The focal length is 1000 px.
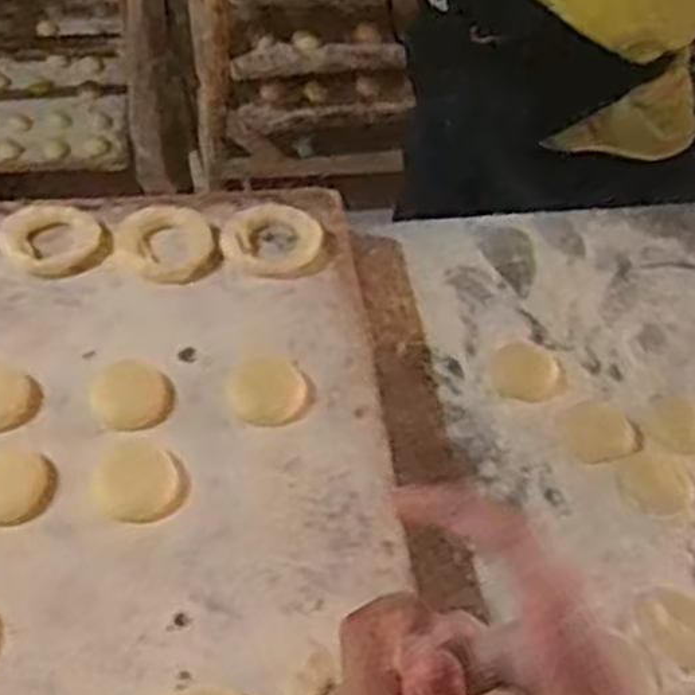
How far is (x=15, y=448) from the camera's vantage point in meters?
0.587

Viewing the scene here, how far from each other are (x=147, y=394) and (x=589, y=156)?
2.081 ft

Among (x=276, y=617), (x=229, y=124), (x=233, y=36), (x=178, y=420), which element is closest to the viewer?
(x=276, y=617)

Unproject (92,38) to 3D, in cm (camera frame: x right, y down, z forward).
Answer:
(-49.5, -59.9, 192.6)

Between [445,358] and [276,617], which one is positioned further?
[445,358]

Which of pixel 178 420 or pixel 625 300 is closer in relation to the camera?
pixel 178 420

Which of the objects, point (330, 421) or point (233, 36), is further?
point (233, 36)

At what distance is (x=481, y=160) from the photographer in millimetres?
1131

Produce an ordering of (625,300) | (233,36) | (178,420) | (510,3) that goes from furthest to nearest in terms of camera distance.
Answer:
1. (233,36)
2. (510,3)
3. (625,300)
4. (178,420)

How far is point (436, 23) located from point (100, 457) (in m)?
0.670

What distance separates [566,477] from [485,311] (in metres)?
0.152

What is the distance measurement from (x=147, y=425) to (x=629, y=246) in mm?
431

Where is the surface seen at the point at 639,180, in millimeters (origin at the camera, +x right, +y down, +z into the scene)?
(304, -174, 1055)

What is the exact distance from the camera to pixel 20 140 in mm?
1790

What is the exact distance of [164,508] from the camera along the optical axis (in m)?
0.572

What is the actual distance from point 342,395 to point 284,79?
3.995 ft

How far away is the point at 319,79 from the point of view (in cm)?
173.5

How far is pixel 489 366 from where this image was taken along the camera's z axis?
0.733 metres

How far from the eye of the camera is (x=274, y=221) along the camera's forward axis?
0.702 metres

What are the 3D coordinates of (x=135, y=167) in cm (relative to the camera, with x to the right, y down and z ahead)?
(-38.7, -32.8, 180.7)

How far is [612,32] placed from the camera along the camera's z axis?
96.9cm

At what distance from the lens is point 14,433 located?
594 millimetres

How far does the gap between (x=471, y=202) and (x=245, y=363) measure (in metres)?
0.612
